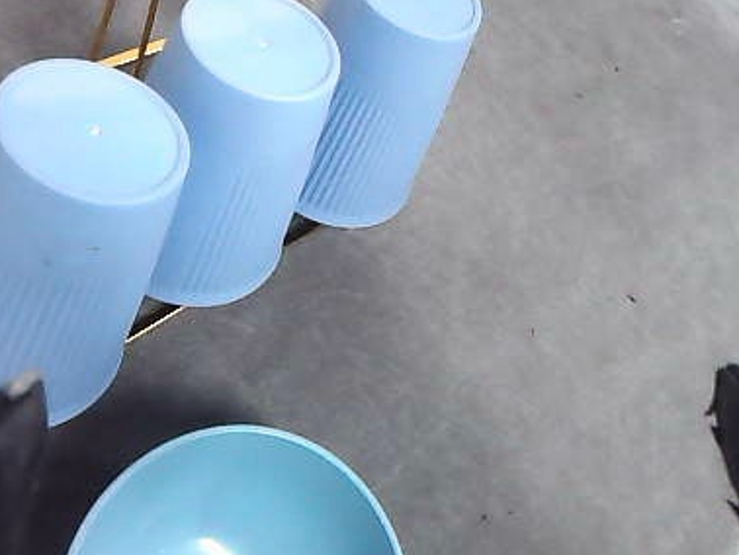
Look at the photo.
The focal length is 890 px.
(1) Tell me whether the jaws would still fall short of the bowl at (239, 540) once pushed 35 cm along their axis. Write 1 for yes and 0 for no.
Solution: 0
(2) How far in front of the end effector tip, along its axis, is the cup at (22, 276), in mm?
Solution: Still 126 mm.
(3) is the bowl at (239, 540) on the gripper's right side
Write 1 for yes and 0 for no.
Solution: 0
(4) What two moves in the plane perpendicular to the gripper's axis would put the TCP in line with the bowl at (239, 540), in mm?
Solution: Move 56 mm to the left and 179 mm down.
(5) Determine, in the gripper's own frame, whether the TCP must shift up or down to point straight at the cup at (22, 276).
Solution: In the gripper's frame, the vertical direction toward the cup at (22, 276) is down.
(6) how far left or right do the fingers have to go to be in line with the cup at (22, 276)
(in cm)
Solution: Should be 10.4 cm to the left.
